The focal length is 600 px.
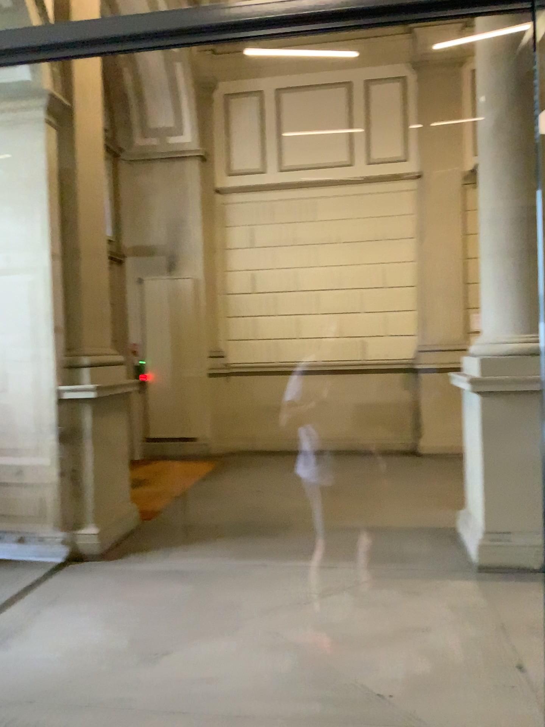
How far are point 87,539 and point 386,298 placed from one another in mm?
3897

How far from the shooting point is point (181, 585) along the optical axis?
13.1ft

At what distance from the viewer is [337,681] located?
2811 mm

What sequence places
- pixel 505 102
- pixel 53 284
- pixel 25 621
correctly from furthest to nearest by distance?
pixel 53 284 → pixel 505 102 → pixel 25 621

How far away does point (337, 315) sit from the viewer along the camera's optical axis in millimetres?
1426

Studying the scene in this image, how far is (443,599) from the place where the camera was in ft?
11.8

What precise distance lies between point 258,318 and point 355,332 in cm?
23

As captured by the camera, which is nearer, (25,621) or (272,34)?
(272,34)

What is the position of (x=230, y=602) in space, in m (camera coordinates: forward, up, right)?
(3.70, -1.47, -0.27)

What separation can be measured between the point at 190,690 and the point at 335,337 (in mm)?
2135

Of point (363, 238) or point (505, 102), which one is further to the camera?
point (505, 102)

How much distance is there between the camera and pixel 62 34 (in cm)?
146

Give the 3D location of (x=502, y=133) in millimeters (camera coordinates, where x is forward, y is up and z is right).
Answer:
(4152, 1564, 1571)

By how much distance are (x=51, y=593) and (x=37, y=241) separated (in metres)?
2.51

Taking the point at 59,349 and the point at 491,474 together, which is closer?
the point at 491,474

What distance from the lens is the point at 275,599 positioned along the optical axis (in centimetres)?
371

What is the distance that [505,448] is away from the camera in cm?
140

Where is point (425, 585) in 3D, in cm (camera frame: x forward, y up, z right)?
(376, -139, 95)

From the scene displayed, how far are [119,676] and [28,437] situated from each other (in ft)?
7.67

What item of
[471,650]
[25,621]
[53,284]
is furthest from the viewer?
[53,284]

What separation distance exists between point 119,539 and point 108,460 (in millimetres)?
664

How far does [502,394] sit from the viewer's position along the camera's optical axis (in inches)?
54.5

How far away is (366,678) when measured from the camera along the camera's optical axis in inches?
111
